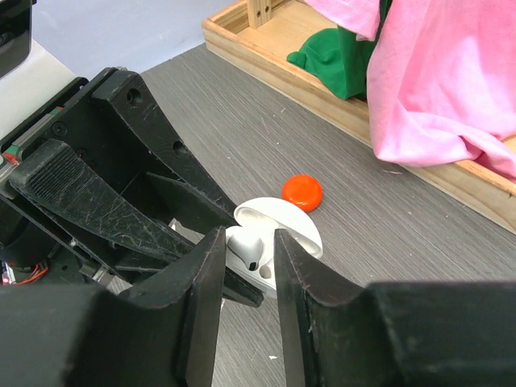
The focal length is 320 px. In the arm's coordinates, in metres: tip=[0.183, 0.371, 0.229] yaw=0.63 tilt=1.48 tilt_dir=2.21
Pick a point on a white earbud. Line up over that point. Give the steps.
White earbud: at (246, 245)
Going straight down, the gripper lands at: (249, 237)
Gap right in the picture ≈ -0.002 m
Gap up in the picture ≈ -0.004 m
Picture right, in the arm's axes = (cos(yaw), sin(yaw)) = (cos(0.63), sin(0.63)) = (0.808, 0.589)
Picture up, in the arm's axes = (-sin(yaw), cos(yaw)) = (-0.589, 0.808)
Move = gap right × picture right + gap up × picture up = -0.002 × (0.808, 0.589) + (-0.004) × (-0.589, 0.808) = (0.001, -0.004) m
New position = tip + move = (0.183, 0.371) + (0.001, -0.004) = (0.184, 0.367) m
Length of the move = √(0.001² + (-0.004)²) = 0.004 m
Lined up before moving (within 0.02 m)? 0.004 < 0.02, so yes
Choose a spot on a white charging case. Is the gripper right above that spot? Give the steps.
White charging case: at (260, 215)
Going straight down, the gripper lands at: (249, 237)
Gap right in the picture ≈ 0.005 m
Gap up in the picture ≈ 0.011 m
Picture right, in the arm's axes = (cos(yaw), sin(yaw)) = (cos(0.63), sin(0.63)) = (0.808, 0.589)
Picture up, in the arm's axes = (-sin(yaw), cos(yaw)) = (-0.589, 0.808)
Move = gap right × picture right + gap up × picture up = 0.005 × (0.808, 0.589) + 0.011 × (-0.589, 0.808) = (-0.002, 0.012) m
New position = tip + move = (0.183, 0.371) + (-0.002, 0.012) = (0.181, 0.383) m
Length of the move = √((-0.002)² + 0.012²) = 0.012 m
Lined up (within 0.02 m)? 0.012 < 0.02, so yes
